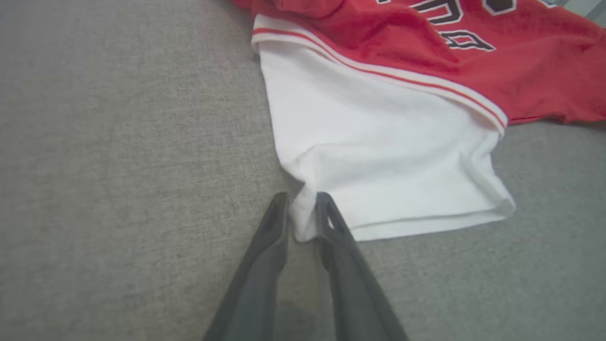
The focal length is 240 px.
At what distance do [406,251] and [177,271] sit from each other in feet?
0.312

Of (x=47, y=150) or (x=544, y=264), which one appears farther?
(x=544, y=264)

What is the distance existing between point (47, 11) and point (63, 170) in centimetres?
11.0

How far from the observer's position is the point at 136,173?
0.306 feet

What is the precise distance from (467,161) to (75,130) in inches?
7.06

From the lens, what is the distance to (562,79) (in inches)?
6.43

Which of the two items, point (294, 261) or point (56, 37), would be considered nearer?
point (294, 261)

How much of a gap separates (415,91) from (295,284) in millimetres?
116

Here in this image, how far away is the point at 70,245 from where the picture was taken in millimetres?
76

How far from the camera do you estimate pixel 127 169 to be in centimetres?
9.3

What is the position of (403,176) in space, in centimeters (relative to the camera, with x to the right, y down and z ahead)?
(4.9, 0.3, 11.6)

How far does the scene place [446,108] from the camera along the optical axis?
0.430 ft

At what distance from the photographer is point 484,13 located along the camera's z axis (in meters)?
0.184

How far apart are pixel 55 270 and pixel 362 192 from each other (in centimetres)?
11.5

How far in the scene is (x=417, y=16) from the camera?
0.445ft

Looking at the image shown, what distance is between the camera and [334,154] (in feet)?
0.353

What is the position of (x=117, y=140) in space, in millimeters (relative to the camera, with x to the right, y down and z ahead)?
(-76, -12, 97)

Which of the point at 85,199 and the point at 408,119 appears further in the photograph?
the point at 408,119

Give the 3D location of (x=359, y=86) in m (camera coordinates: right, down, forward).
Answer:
(0.030, -0.045, 0.129)

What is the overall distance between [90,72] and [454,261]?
19.6 cm

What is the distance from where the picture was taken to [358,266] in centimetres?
6.6
